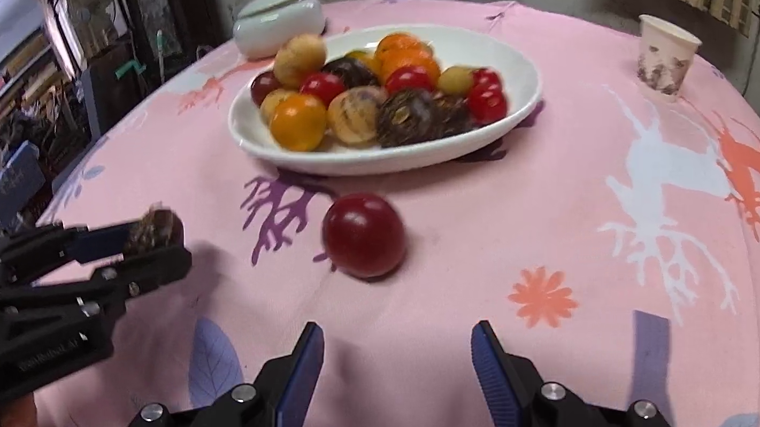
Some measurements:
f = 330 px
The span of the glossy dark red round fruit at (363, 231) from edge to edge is 1.5 in.
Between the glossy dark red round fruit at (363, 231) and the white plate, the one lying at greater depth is the white plate.
